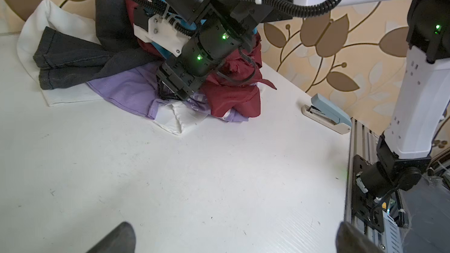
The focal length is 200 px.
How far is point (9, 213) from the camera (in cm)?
22.2
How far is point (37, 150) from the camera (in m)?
0.272
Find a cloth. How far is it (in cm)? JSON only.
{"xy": [72, 60], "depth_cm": 35.1}
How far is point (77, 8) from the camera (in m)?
0.476
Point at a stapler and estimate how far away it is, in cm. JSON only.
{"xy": [325, 112], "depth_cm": 59.8}
